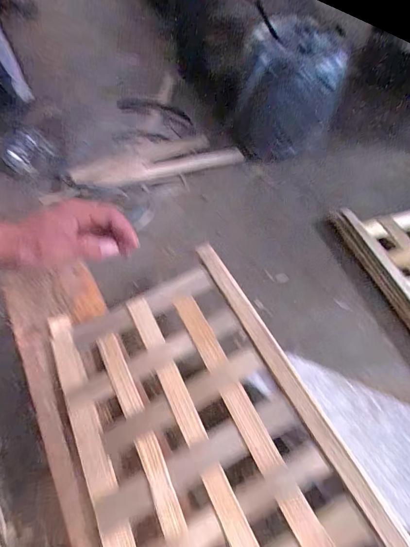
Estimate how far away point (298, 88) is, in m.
0.53
